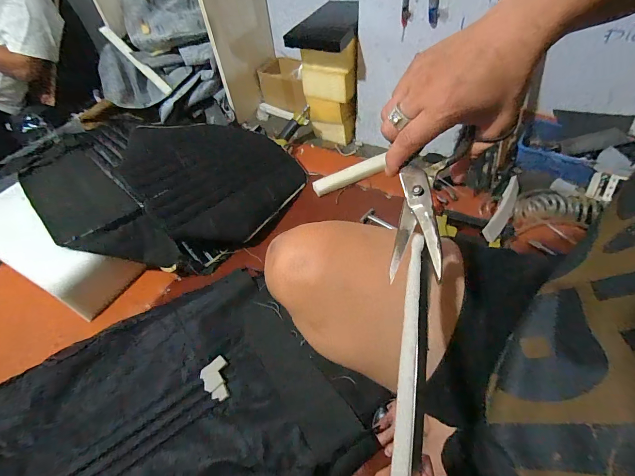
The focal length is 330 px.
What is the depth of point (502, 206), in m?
0.780
